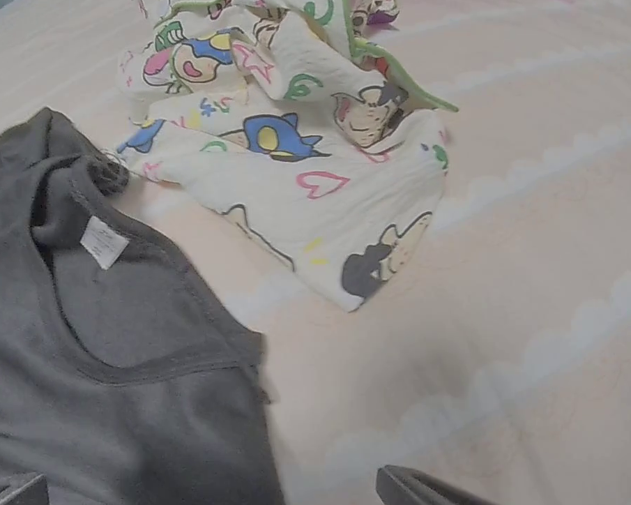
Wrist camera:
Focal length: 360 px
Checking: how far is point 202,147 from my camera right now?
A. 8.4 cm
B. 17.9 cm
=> B
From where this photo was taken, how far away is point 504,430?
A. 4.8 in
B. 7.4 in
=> A
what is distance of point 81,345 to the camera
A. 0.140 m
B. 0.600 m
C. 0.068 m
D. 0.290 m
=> A
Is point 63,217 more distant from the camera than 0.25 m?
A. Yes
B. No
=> B
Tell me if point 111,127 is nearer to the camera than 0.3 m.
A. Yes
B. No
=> A
